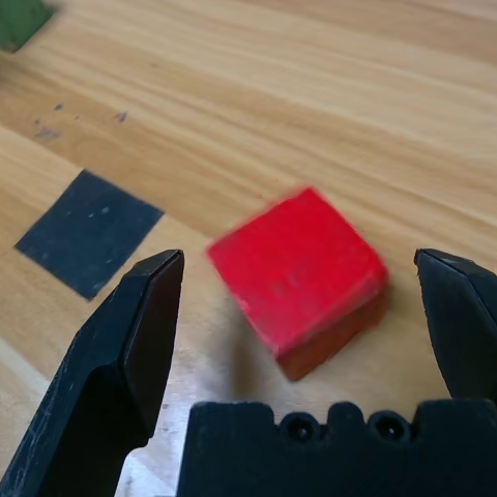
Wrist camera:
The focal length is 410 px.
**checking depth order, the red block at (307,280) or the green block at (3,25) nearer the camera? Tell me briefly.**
The closer one is the red block.

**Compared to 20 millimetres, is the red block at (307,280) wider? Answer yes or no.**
Yes

